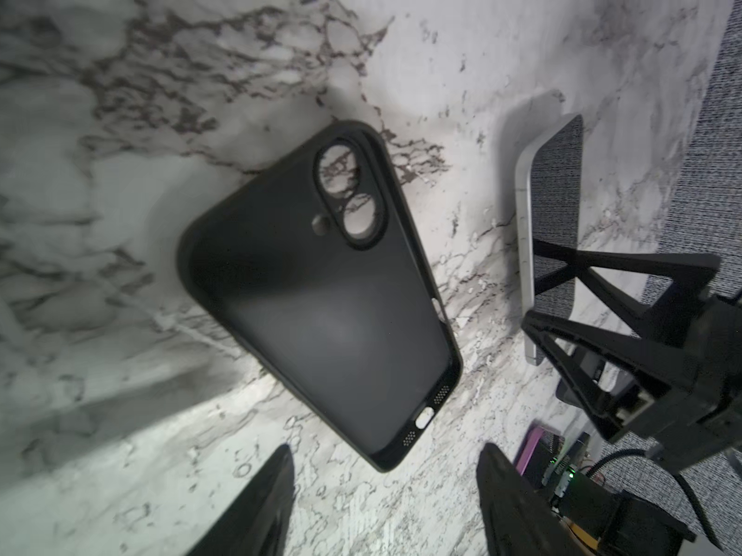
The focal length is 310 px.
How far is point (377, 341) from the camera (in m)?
0.15
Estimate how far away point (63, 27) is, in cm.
6.3
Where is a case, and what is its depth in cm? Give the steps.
Location: (321, 298)
Endpoints: (268, 370), (413, 222)
Size in pixels = √((413 − 268)² + (370 − 222)²) = 207 px
Physical size ≈ 8.0 cm
Depth = focal length × physical size / size in pixels = 310 × 8.0 / 207 = 12.0 cm
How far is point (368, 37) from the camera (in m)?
0.10
